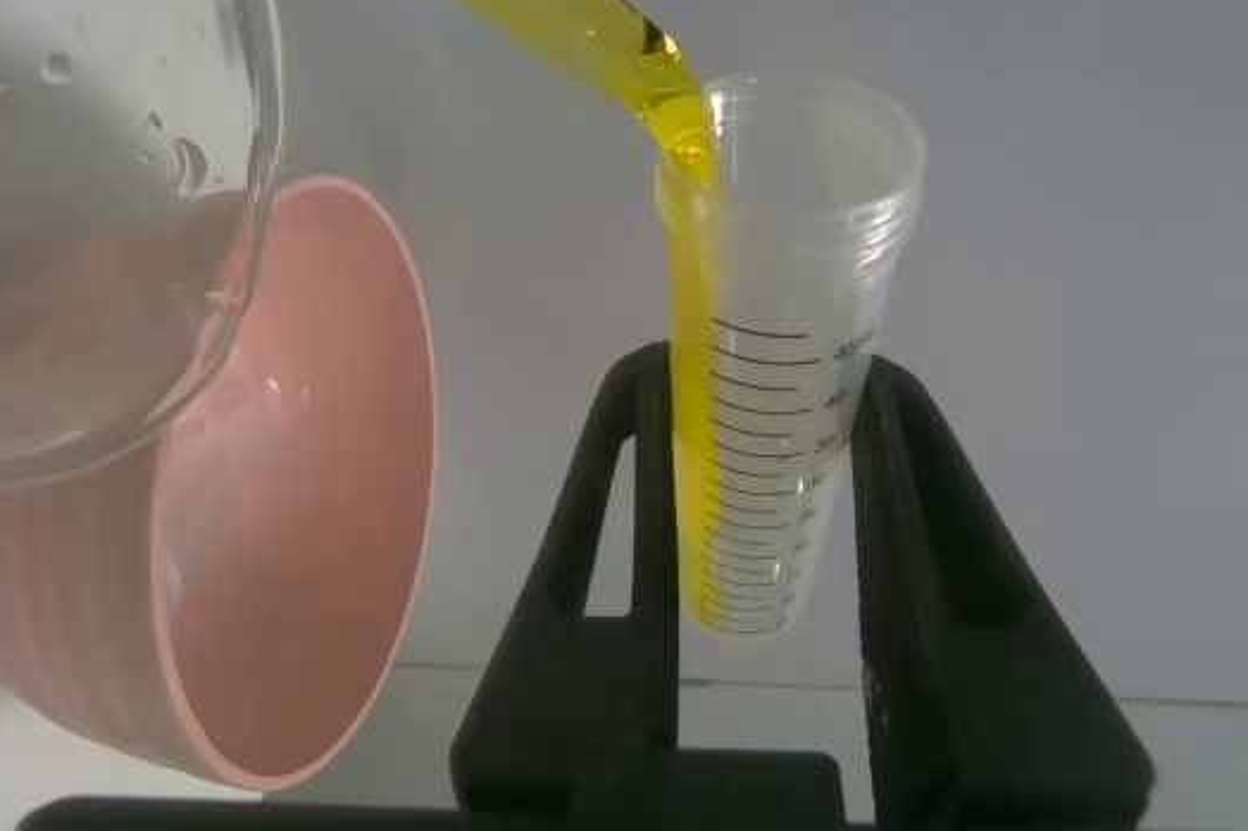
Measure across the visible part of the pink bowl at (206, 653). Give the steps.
Actual size: about 13.8 cm
Opposite edges: (41, 710), (429, 365)
Size in pixels = sqrt((429 - 41)^2 + (710 - 365)^2) = 519 px
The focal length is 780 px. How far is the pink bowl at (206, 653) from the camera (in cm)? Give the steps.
Distance = focal length * actual size / size in pixels = 780 * 13.8 / 519 = 20.7 cm
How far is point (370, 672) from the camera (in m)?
0.225
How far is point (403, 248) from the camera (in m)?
0.227
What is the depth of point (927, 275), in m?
0.291
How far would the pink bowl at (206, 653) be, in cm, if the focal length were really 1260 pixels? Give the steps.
Distance = focal length * actual size / size in pixels = 1260 * 13.8 / 519 = 33.5 cm
